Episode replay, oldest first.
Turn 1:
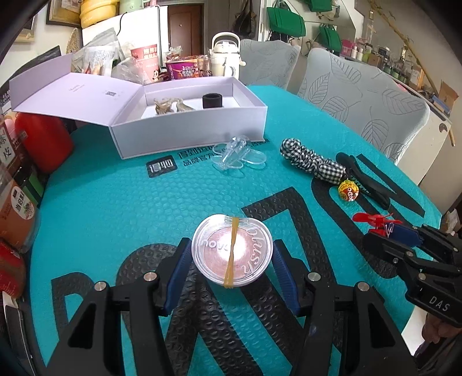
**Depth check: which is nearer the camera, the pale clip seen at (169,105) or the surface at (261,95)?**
The pale clip seen at (169,105)

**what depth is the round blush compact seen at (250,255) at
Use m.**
Approximately 0.109 meters

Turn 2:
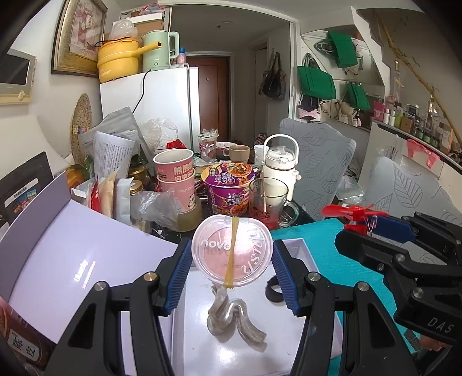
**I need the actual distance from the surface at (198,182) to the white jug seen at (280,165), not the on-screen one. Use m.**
Approximately 0.252 meters

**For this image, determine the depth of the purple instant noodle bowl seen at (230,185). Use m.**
Approximately 0.395 meters

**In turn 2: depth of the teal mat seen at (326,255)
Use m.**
Approximately 0.322 meters

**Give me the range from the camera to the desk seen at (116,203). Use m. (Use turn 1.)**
Approximately 0.174 meters

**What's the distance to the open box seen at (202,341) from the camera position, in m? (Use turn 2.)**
Approximately 0.192 meters

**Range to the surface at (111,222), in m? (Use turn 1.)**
Approximately 0.158 meters

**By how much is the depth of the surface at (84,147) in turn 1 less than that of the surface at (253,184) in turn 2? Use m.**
0.156 meters

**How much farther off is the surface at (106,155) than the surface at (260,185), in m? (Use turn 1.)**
Approximately 0.037 meters

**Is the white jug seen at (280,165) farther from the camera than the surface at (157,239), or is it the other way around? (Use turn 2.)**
The white jug seen at (280,165)

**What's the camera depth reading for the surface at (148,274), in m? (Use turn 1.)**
Approximately 0.076 meters

